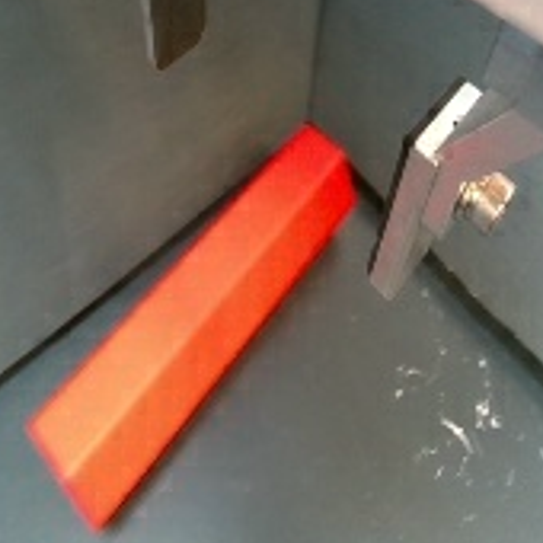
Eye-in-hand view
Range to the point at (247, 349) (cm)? 22.1
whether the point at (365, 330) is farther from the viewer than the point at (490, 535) Yep
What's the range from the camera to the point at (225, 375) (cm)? 21.5
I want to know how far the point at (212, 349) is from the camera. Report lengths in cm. 19.2
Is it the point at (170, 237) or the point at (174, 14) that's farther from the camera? point at (170, 237)
